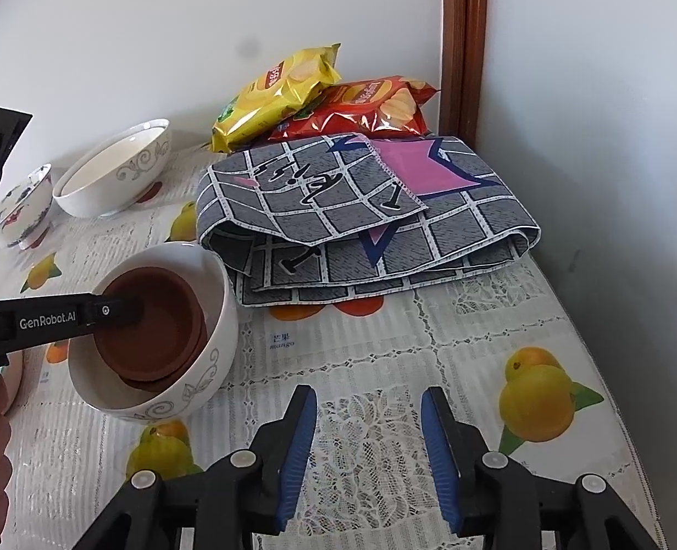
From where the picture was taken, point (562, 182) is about 33.6cm away.
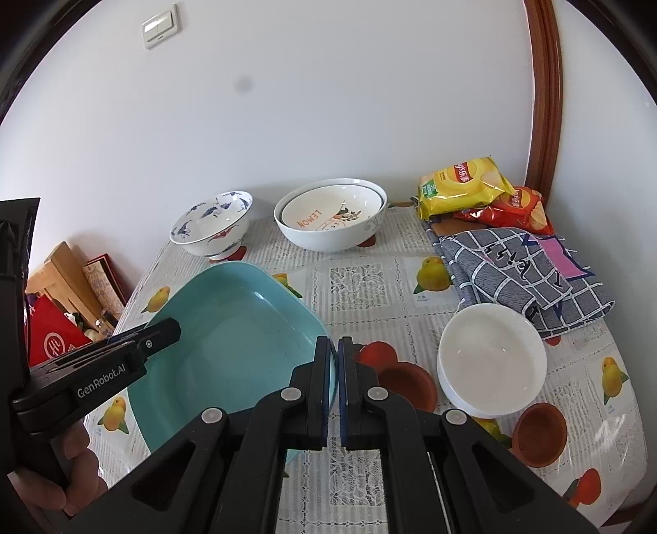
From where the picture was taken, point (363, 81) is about 37.2cm away.
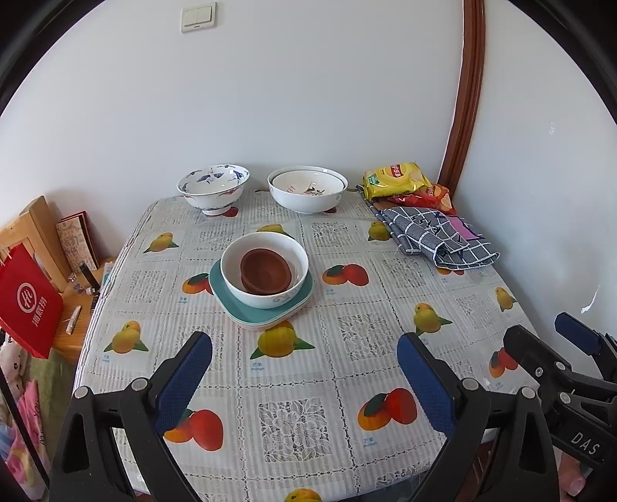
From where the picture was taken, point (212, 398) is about 24.9cm away.
